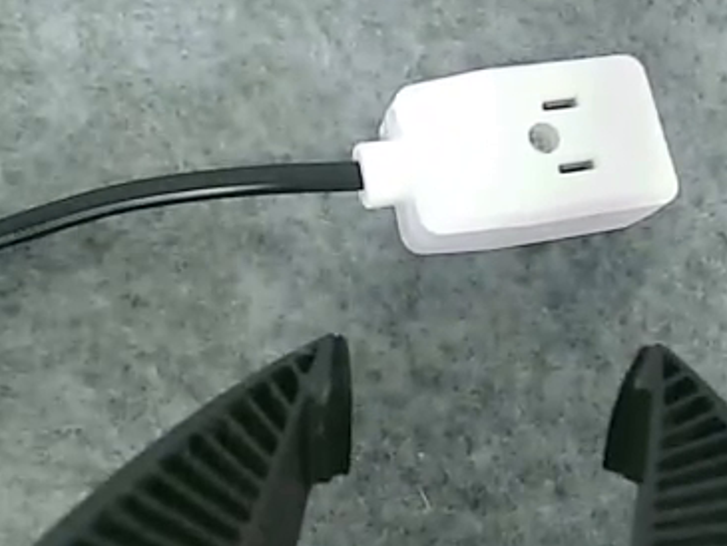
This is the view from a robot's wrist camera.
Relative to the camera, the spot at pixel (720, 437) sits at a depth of 10 centimetres.
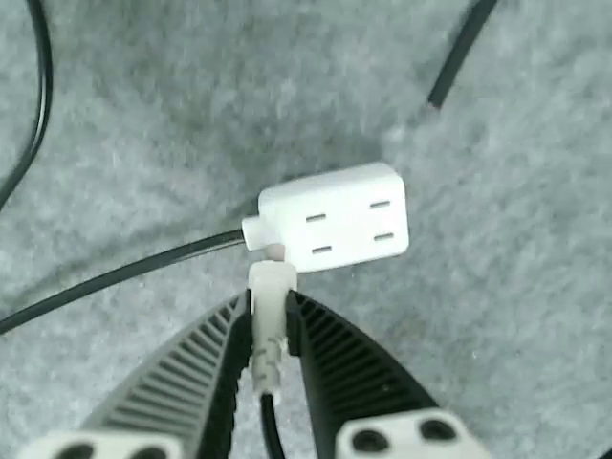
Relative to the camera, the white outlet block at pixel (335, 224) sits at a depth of 15 centimetres.
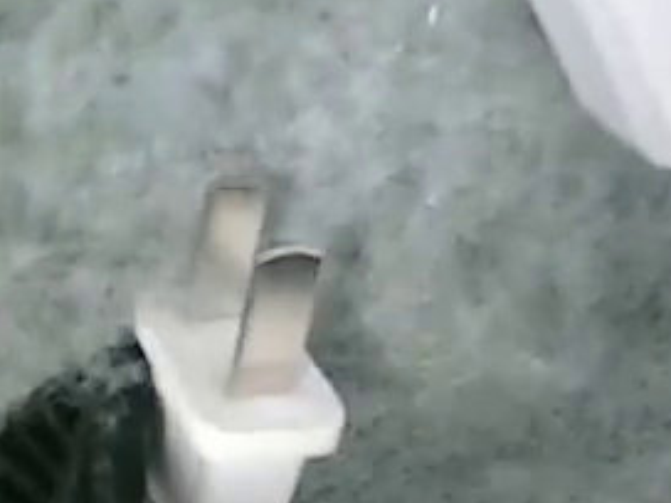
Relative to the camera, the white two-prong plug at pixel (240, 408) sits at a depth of 11 centimetres.
